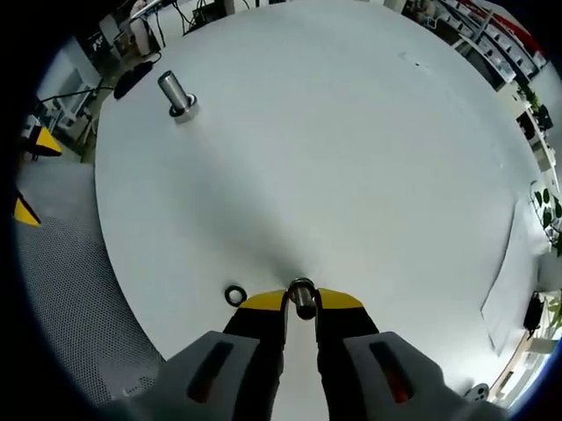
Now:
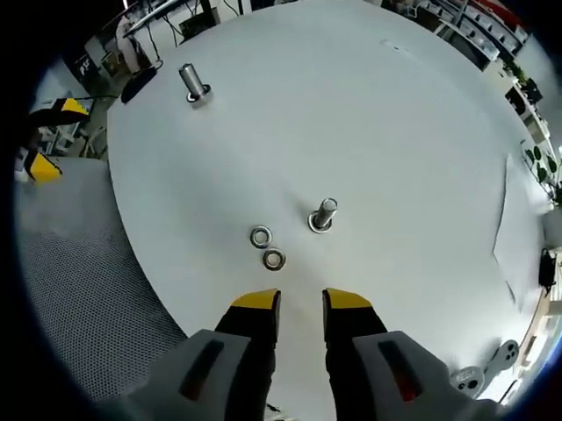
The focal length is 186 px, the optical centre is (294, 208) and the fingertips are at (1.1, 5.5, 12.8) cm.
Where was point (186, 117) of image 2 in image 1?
[169, 130]
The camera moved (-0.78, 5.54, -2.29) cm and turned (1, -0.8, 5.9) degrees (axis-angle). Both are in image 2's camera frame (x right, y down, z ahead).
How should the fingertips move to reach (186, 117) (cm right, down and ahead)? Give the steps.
Same point in image 1: (169, 130)
Lens distortion: too large to triangulate
Estimated depth ≈ 20.0 cm
Right of the camera ≈ -14.7 cm
Down from the camera ≈ -12.4 cm
From the fingertips = (right, down, depth) - fingertips = (-14.7, -12.4, 20.0) - (1.1, 5.5, 12.8) = (-15.8, -17.9, 7.2) cm
Is that point where the fingertips would close? no
